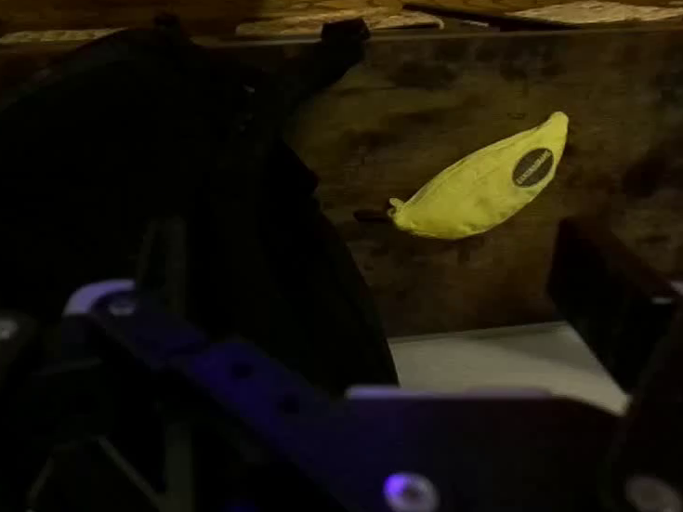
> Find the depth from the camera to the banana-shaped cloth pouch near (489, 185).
~28.0 inches
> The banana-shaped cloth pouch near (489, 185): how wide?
~3.0 inches
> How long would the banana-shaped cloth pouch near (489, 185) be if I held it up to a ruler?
~7.3 inches
